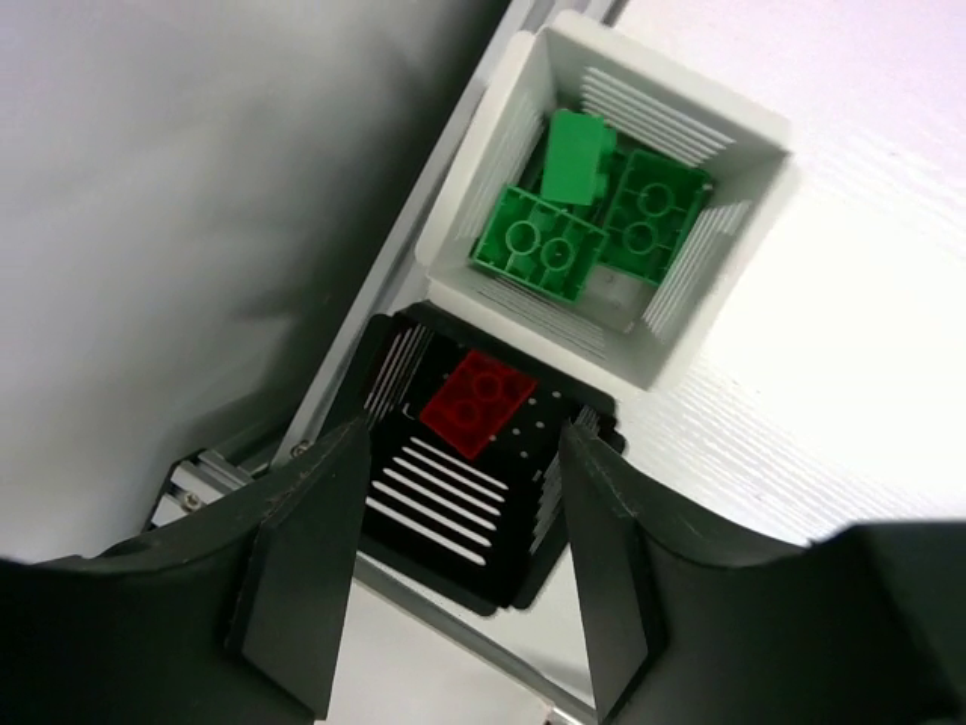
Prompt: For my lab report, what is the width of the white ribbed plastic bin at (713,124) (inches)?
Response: about 3.3 inches

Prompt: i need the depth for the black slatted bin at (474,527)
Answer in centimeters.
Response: about 22.8 centimeters

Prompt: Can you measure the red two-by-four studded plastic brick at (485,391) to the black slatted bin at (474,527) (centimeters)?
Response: about 6.4 centimeters

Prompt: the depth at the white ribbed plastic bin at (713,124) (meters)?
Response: about 0.161 meters

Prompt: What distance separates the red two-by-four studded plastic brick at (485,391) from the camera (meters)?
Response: about 0.267 meters

